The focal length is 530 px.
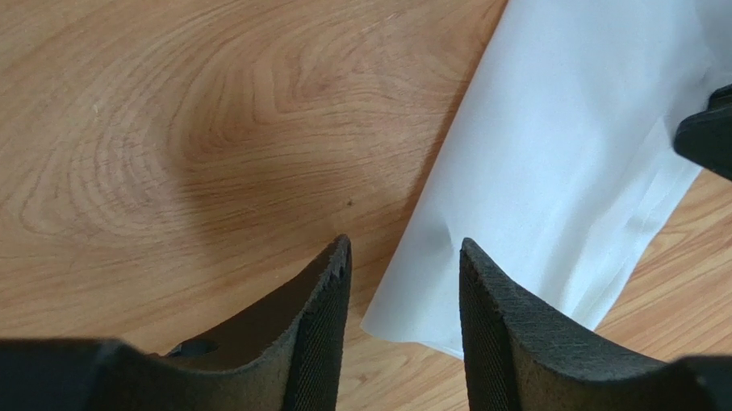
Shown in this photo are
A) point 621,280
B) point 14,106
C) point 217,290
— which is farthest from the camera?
point 621,280

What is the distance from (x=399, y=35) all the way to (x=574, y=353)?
0.10 m

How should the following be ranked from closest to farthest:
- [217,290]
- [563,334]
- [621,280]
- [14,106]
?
[563,334] < [14,106] < [217,290] < [621,280]

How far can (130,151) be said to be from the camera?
5.42 inches

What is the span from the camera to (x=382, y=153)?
154 millimetres

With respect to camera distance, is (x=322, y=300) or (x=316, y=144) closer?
(x=322, y=300)

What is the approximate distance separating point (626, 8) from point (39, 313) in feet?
0.63

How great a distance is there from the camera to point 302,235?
0.507 ft

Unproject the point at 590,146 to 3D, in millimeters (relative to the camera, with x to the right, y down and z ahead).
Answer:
(74, -20, 167)

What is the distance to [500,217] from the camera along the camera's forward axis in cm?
16.7

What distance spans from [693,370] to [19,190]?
0.15m

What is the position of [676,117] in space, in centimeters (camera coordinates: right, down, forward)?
(10.8, -3.1, 17.2)

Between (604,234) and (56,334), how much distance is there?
17.0cm

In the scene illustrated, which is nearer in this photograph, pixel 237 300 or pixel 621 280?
pixel 237 300

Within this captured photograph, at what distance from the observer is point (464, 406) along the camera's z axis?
185mm

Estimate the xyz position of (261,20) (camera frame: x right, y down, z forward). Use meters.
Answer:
(-0.027, -0.048, 0.136)

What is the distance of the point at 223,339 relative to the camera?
82 millimetres

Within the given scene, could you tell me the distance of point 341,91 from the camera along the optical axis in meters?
0.15

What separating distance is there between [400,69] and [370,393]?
104mm

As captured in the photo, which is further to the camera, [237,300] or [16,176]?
[237,300]

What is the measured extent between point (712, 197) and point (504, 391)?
158mm

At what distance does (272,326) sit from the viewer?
0.09 m

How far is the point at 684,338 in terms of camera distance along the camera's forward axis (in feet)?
0.67
